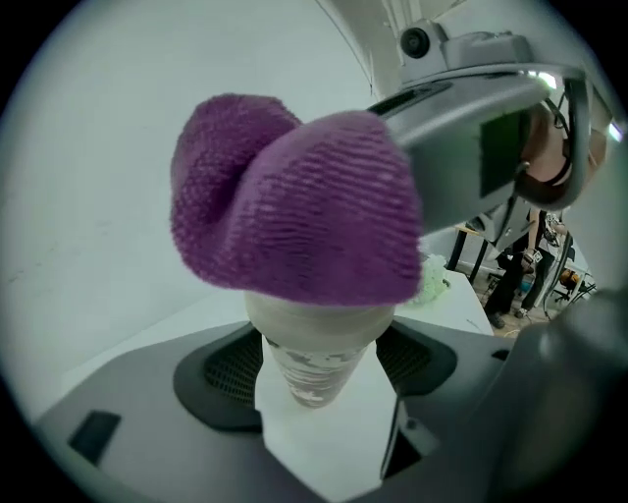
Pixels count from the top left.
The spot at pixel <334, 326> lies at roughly 6.1 centimetres from the camera.
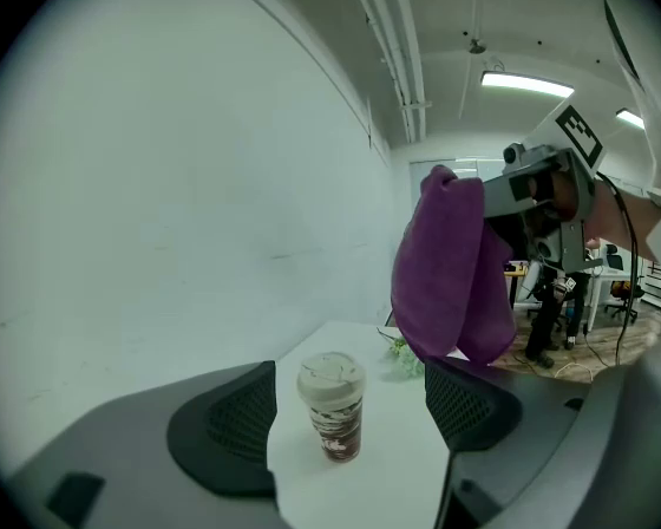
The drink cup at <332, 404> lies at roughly 16.9 centimetres from the camera.
